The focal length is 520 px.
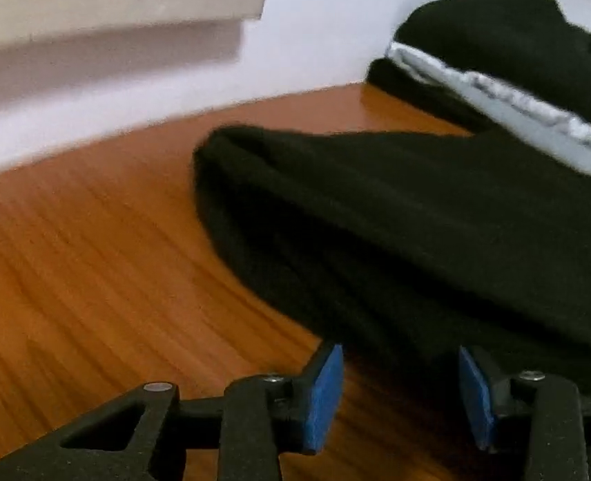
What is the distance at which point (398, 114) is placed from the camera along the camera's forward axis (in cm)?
51.2

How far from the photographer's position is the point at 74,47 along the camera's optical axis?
0.284m

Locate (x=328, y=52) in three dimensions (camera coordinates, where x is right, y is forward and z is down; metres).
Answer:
(0.029, 0.506, -0.193)

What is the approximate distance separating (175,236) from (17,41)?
0.440 feet

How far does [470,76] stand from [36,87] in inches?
17.87

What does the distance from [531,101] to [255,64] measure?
0.302m

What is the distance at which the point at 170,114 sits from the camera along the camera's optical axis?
38.4 cm

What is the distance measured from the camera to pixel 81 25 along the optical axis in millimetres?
245

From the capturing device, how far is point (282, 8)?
1.360 ft

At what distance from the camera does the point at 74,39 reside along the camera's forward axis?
0.920 ft

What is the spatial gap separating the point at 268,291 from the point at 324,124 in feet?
0.794

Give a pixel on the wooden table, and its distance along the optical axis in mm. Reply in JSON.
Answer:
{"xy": [10, 310], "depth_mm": 199}

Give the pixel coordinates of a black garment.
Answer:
[425, 241]

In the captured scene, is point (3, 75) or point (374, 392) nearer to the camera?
point (374, 392)

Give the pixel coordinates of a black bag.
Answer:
(517,236)

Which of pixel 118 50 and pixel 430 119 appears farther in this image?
pixel 430 119

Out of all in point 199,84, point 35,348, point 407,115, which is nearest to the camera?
point 35,348

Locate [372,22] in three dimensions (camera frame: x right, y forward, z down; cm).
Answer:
(7.9, 53.9, -24.5)

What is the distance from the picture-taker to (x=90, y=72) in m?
0.306

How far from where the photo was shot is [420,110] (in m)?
0.543
